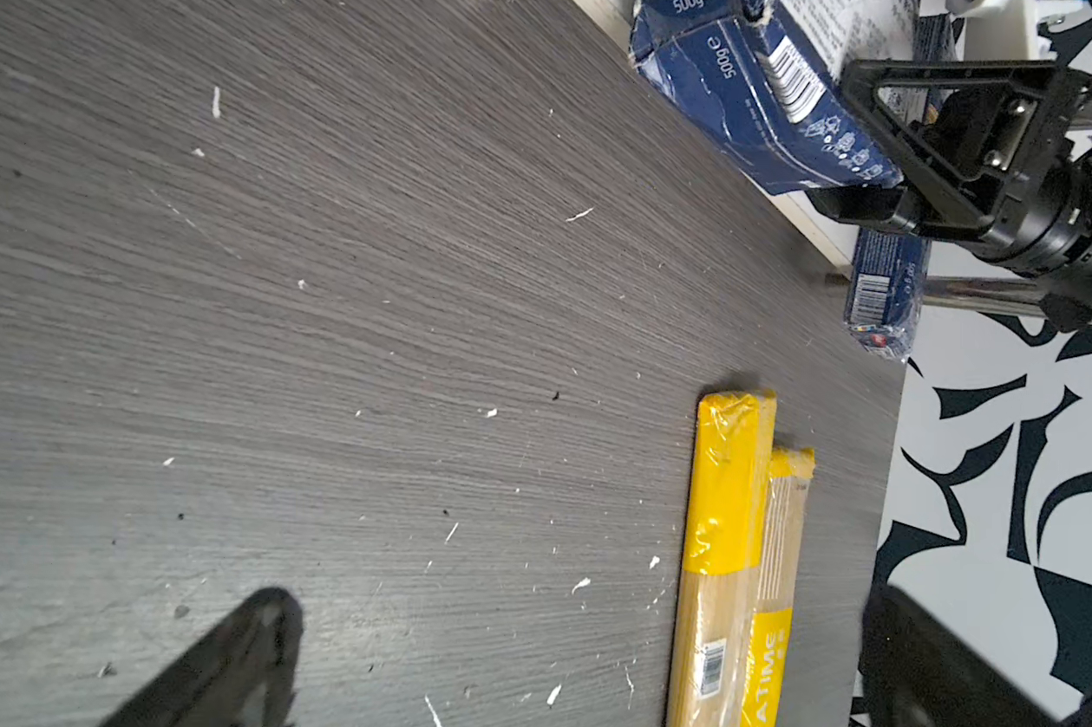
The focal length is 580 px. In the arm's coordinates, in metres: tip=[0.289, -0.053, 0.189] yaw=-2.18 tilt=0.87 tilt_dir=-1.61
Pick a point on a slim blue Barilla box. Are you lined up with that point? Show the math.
Slim blue Barilla box: at (886, 299)
Where the gripper would land if lowered straight down: (238, 424)
Offset right in the image ~ 0.428 m
Offset up in the image ~ 0.032 m
Image right, in the arm's axes = (cos(yaw), sin(yaw)) = (cos(-2.18), sin(-2.18)) = (-0.572, -0.820)
Image up, in the arm's axes = (-sin(yaw), cos(yaw)) = (0.820, -0.572)
Move = offset right * image right + offset up * image up = 0.428 * (-0.572, -0.820) + 0.032 * (0.820, -0.572) = (-0.219, -0.369) m
New position = tip + move = (0.289, -0.053) + (-0.219, -0.369) = (0.070, -0.422) m
Distance to move = sqrt((-0.219)**2 + (-0.369)**2) = 0.429 m
Lined up (within 0.02 m)? 0.429 >= 0.02, so no
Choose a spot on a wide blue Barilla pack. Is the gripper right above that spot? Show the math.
Wide blue Barilla pack: at (765, 65)
Where the gripper would land if lowered straight down: (238, 424)
Offset right in the image ~ 0.138 m
Offset up in the image ~ 0.123 m
Image right, in the arm's axes = (cos(yaw), sin(yaw)) = (cos(-2.18), sin(-2.18)) = (-0.572, -0.820)
Image up, in the arm's axes = (-sin(yaw), cos(yaw)) = (0.820, -0.572)
Move = offset right * image right + offset up * image up = 0.138 * (-0.572, -0.820) + 0.123 * (0.820, -0.572) = (0.022, -0.184) m
New position = tip + move = (0.289, -0.053) + (0.022, -0.184) = (0.311, -0.237) m
Distance to move = sqrt(0.022**2 + (-0.184)**2) = 0.185 m
Lined up (within 0.02 m)? 0.185 >= 0.02, so no
